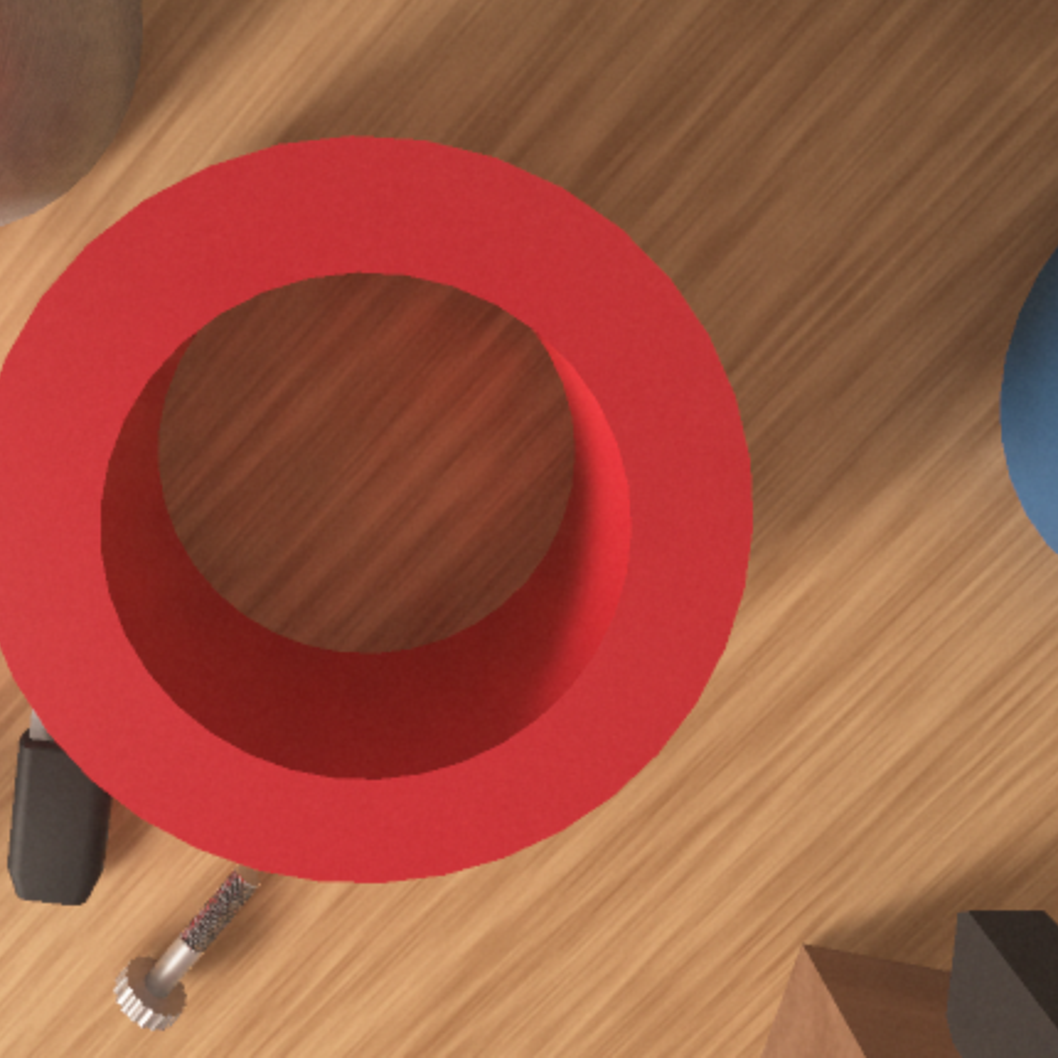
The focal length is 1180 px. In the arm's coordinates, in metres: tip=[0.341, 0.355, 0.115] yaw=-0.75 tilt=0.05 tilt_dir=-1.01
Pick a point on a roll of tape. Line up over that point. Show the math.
Roll of tape: at (318, 719)
Spot straight below the gripper: (399, 552)
Error right in the picture ≈ -0.015 m
Error up in the picture ≈ -0.018 m
Picture right, in the arm's axes = (cos(yaw), sin(yaw)) = (cos(-0.75), sin(-0.75)) = (0.732, -0.682)
Picture up, in the arm's axes = (-sin(yaw), cos(yaw)) = (0.682, 0.732)
Move = error right × picture right + error up × picture up = -0.015 × (0.732, -0.682) + (-0.018) × (0.682, 0.732) = (-0.023, -0.003) m
Target = tip + move = (0.341, 0.355) + (-0.023, -0.003) = (0.318, 0.352) m
Length of the move = √((-0.023)² + (-0.003)²) = 0.023 m
Lined up before moving (within 0.02 m)? 0.023 ≥ 0.02, so no
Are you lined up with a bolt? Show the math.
Bolt: at (158, 978)
Spot straight below the gripper: (399, 552)
Error right in the picture ≈ -0.048 m
Error up in the picture ≈ -0.082 m
Picture right, in the arm's axes = (cos(yaw), sin(yaw)) = (cos(-0.75), sin(-0.75)) = (0.732, -0.682)
Picture up, in the arm's axes = (-sin(yaw), cos(yaw)) = (0.682, 0.732)
Move = error right × picture right + error up × picture up = -0.048 × (0.732, -0.682) + (-0.082) × (0.682, 0.732) = (-0.091, -0.027) m
Target = tip + move = (0.341, 0.355) + (-0.091, -0.027) = (0.250, 0.328) m
Length of the move = √((-0.091)² + (-0.027)²) = 0.095 m
Lined up (within 0.02 m)? 0.095 ≥ 0.02, so no
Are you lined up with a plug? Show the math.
Plug: at (55, 823)
Spot straight below the gripper: (399, 552)
Error right in the picture ≈ -0.066 m
Error up in the picture ≈ -0.048 m
Picture right, in the arm's axes = (cos(yaw), sin(yaw)) = (cos(-0.75), sin(-0.75)) = (0.732, -0.682)
Picture up, in the arm's axes = (-sin(yaw), cos(yaw)) = (0.682, 0.732)
Move = error right × picture right + error up × picture up = -0.066 × (0.732, -0.682) + (-0.048) × (0.682, 0.732) = (-0.081, 0.010) m
Target = tip + move = (0.341, 0.355) + (-0.081, 0.010) = (0.260, 0.365) m
Length of the move = √((-0.081)² + 0.010²) = 0.082 m
Lined up (within 0.02 m)? 0.082 ≥ 0.02, so no
